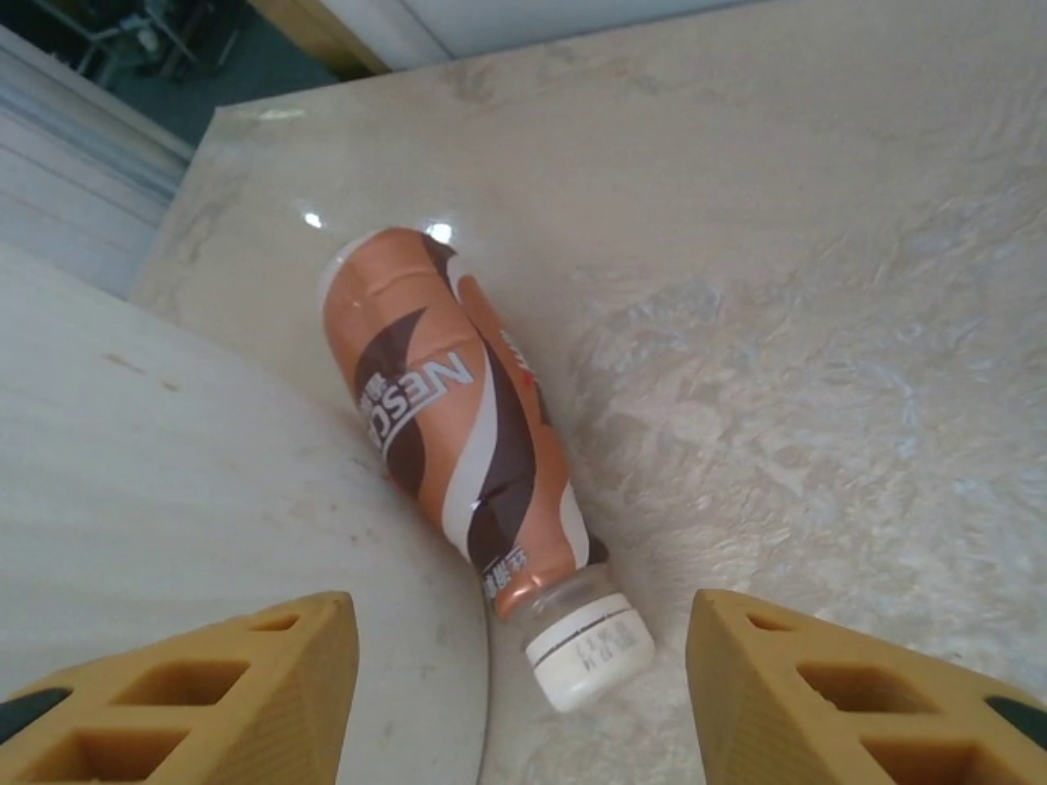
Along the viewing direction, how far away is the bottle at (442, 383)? ~19.4 centimetres.
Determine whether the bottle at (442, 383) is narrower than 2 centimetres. No.
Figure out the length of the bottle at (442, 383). ~16.2 centimetres.
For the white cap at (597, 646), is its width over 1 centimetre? Yes.
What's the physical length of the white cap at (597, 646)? ~3.1 centimetres.
